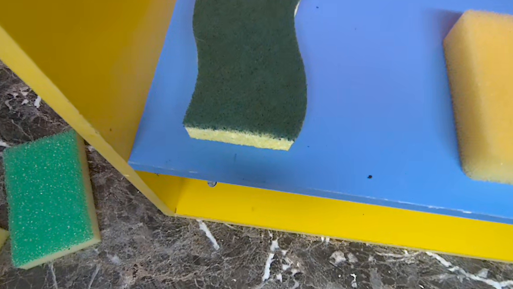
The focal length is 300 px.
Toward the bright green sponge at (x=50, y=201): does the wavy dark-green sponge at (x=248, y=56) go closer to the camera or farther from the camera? Farther
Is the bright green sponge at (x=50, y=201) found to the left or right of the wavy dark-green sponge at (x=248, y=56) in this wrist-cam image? Left
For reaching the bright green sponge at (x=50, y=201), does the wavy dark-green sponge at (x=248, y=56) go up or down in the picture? Down
